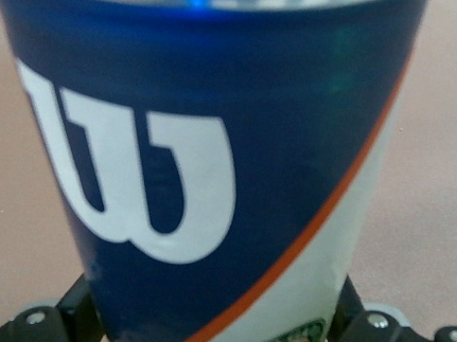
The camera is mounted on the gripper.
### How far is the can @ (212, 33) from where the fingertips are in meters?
roughly 0.13 meters

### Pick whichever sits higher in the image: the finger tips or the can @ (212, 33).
the can @ (212, 33)

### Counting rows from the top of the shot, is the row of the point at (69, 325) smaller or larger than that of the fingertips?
larger

